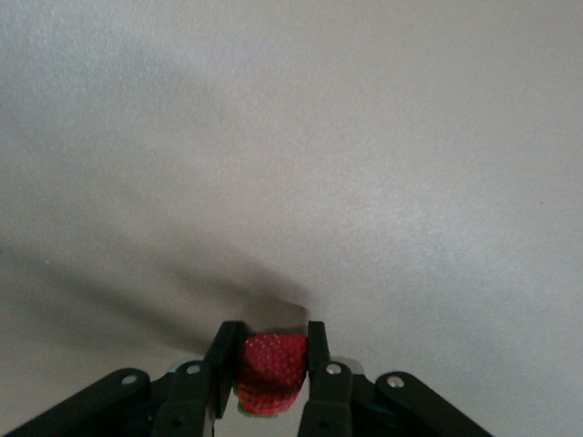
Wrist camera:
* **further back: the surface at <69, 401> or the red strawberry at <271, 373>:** The red strawberry at <271, 373>.
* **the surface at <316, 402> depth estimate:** 9.5 cm.
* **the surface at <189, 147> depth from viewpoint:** 14.0 cm.
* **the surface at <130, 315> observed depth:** 14.8 cm.
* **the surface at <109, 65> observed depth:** 13.1 cm.
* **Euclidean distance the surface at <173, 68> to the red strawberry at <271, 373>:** 12.1 cm.
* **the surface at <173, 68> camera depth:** 13.4 cm.
